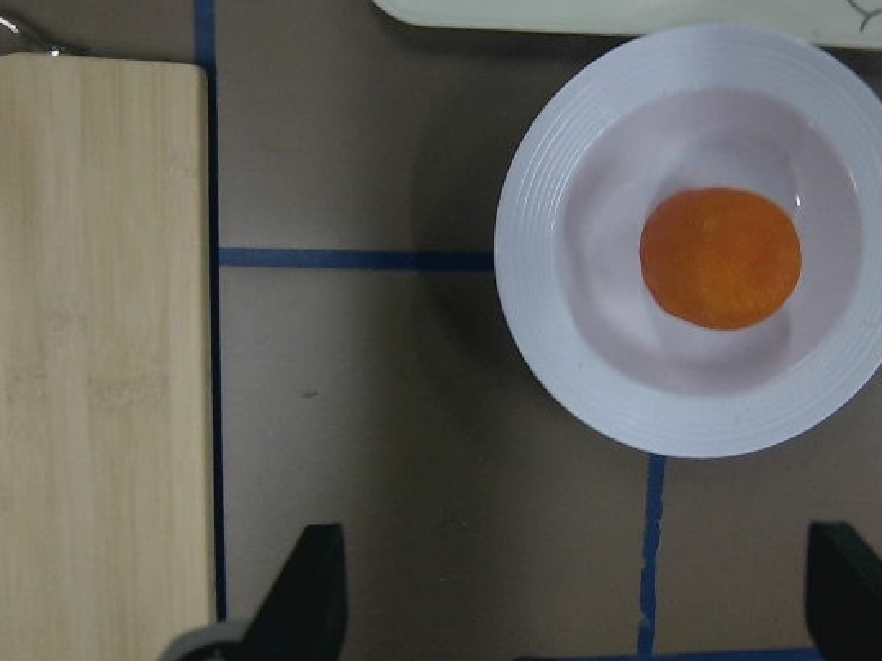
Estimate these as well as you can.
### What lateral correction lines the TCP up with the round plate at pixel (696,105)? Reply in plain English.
Just about 79 millimeters right.

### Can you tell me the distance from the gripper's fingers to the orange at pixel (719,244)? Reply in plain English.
Around 208 millimeters, I'd say.

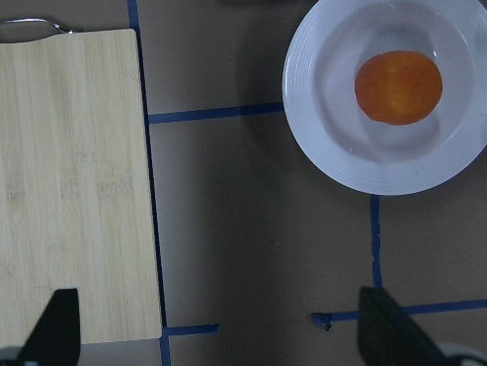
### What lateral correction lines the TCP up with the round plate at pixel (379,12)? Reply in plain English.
Just about 184 millimeters right.

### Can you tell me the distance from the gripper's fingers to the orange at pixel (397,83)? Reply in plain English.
Around 327 millimeters, I'd say.

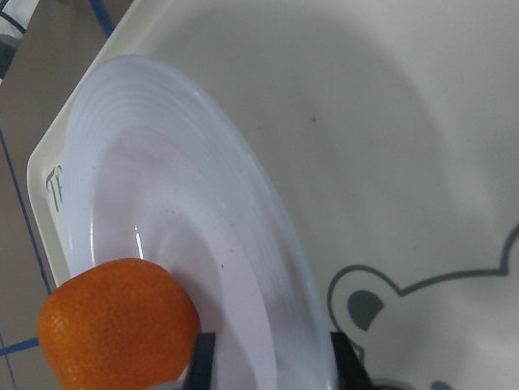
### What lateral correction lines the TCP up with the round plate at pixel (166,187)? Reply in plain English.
Just about 44 millimeters left.

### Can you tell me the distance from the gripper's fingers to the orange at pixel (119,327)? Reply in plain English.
Around 70 millimeters, I'd say.

